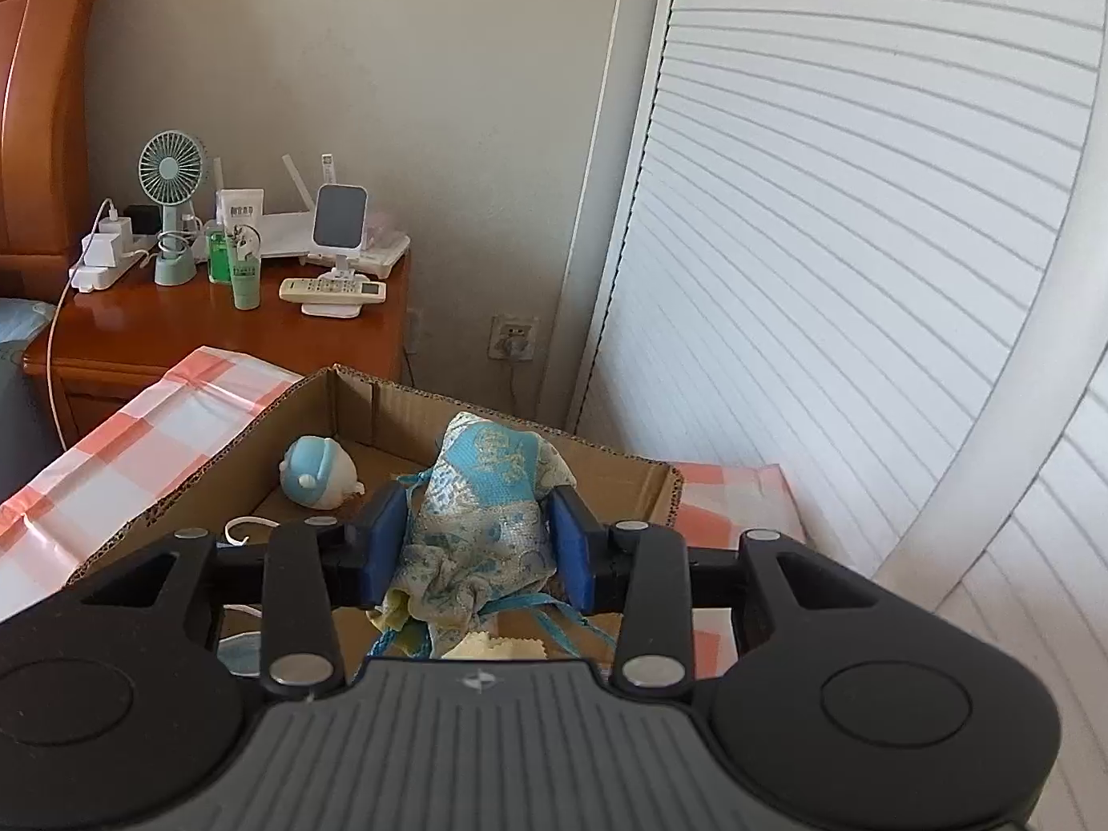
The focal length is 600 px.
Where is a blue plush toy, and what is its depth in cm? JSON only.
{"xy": [319, 476], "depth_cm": 34.8}
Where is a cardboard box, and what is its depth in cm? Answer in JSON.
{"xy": [389, 429], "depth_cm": 42.2}
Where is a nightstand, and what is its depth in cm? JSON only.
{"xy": [122, 335], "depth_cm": 64.3}
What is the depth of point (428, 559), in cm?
12.5
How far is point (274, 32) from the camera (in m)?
0.79
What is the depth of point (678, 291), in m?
0.73
